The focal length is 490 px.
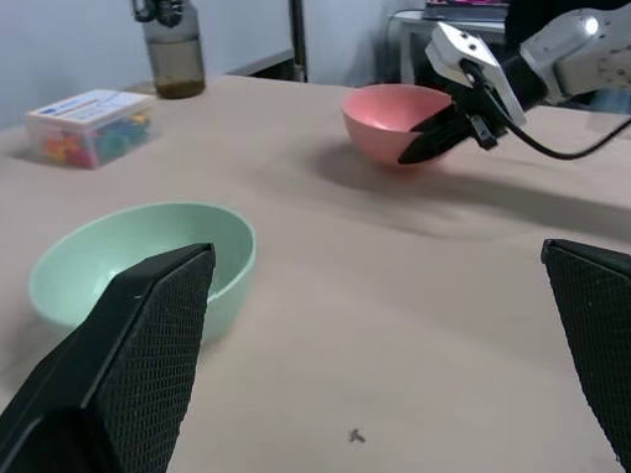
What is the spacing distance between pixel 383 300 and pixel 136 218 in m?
0.184

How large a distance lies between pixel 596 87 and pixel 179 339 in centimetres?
40.9

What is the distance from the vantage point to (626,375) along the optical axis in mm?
74

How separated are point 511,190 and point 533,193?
0.020m

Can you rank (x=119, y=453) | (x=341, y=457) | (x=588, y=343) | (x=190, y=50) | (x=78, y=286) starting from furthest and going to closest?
(x=190, y=50), (x=78, y=286), (x=341, y=457), (x=588, y=343), (x=119, y=453)

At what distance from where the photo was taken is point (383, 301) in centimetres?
33.3

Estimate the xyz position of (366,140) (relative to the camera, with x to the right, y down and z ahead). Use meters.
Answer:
(0.049, -0.092, 0.467)

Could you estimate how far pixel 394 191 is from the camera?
0.463m

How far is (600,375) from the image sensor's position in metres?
0.081

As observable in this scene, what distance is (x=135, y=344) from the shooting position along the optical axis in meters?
0.067

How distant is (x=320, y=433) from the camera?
0.253 metres

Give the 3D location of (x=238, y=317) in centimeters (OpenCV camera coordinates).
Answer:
(-5.1, 5.4, 32.8)

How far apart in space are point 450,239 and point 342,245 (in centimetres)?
8.7

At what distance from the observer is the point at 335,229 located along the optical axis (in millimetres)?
415

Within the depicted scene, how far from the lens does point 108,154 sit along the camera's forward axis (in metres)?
0.575

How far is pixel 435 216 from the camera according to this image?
421 millimetres

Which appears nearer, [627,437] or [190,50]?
[627,437]

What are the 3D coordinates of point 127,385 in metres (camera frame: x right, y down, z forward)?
(-0.024, 0.019, 0.065)

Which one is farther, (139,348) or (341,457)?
(341,457)

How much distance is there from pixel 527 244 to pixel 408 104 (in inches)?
8.87

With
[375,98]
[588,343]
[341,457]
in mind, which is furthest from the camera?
[375,98]

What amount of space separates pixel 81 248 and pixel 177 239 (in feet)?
0.209
